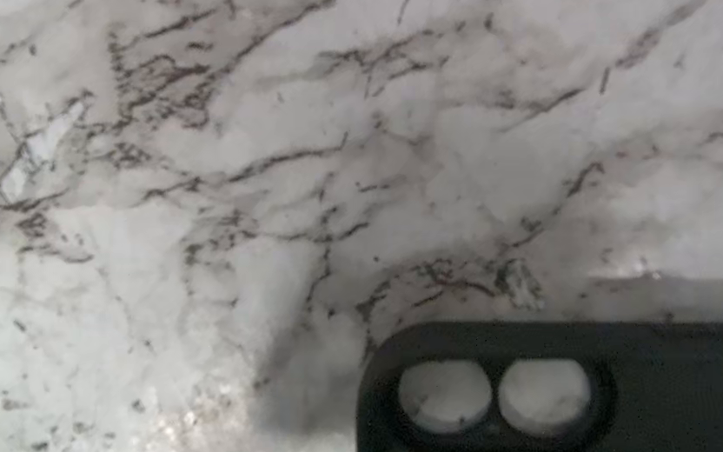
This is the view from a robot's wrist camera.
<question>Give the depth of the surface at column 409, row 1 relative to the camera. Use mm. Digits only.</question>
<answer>91</answer>
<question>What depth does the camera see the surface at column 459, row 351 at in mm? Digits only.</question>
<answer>100</answer>
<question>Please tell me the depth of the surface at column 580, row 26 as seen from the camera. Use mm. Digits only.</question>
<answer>88</answer>
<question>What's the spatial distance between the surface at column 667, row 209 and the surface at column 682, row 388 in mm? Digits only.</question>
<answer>29</answer>
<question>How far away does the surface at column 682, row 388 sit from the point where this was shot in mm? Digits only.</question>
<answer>97</answer>
